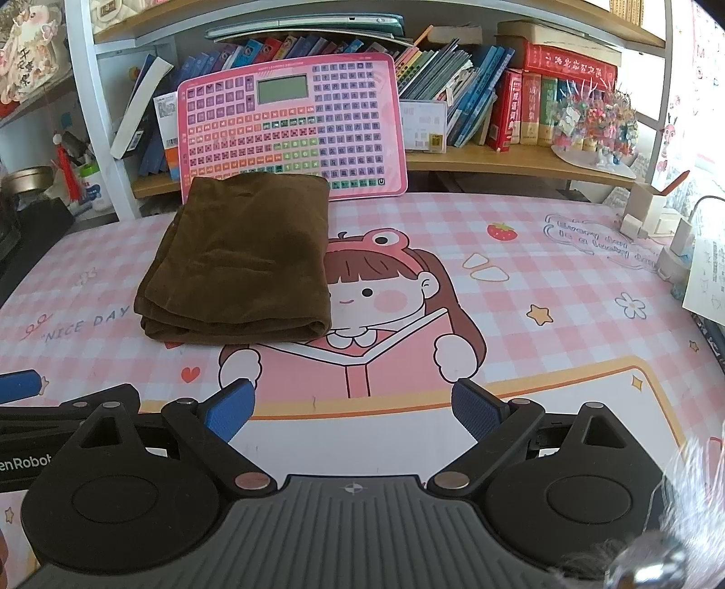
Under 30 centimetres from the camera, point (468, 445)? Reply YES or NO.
YES

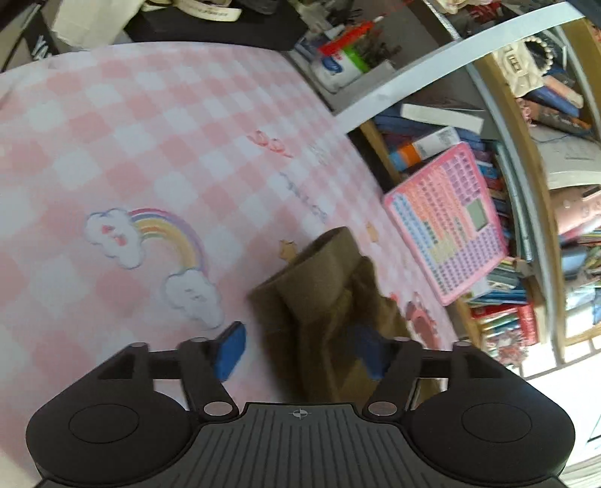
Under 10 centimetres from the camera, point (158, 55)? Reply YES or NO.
NO

